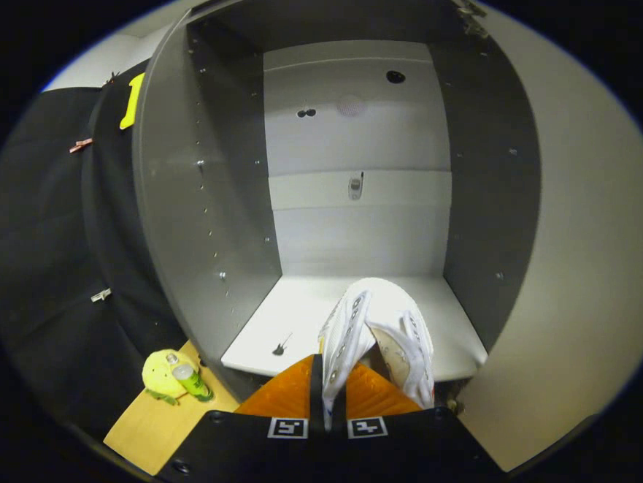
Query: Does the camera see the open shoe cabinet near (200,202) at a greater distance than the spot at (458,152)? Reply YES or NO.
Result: NO
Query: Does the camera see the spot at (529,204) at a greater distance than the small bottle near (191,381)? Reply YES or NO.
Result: NO
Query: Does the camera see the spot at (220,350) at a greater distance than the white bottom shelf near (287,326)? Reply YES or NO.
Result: NO
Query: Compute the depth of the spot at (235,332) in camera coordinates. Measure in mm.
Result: About 301 mm from the camera.
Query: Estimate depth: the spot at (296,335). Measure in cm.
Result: It's roughly 30.9 cm from the lens.
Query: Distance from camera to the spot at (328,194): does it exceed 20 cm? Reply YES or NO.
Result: YES
